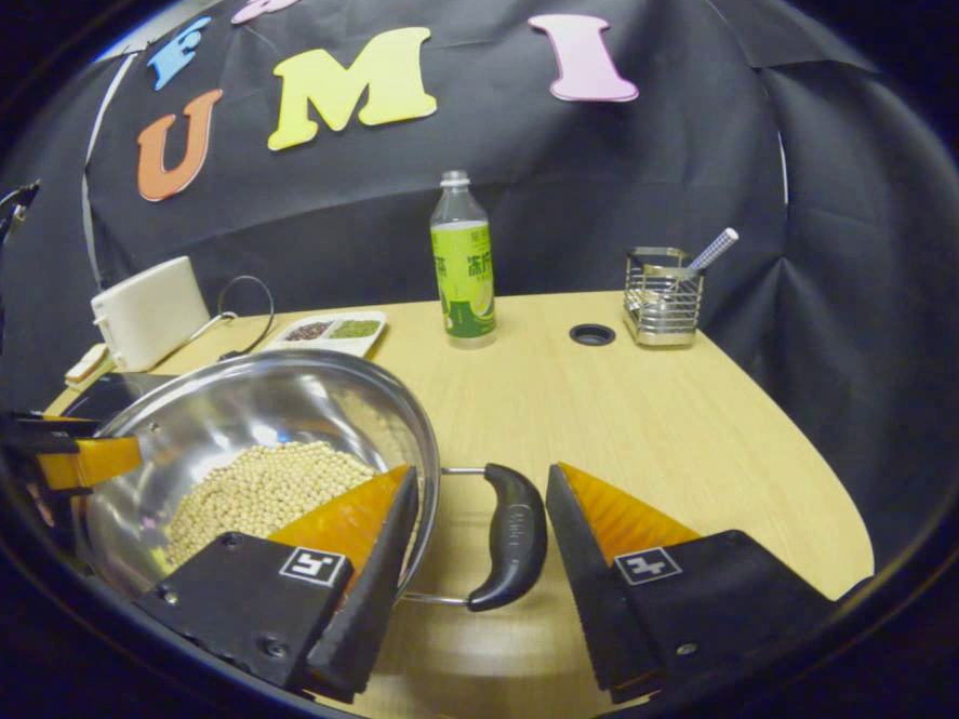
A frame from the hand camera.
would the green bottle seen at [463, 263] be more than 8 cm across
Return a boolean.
False
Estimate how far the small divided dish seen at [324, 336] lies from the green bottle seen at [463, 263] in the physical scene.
21.8 cm.
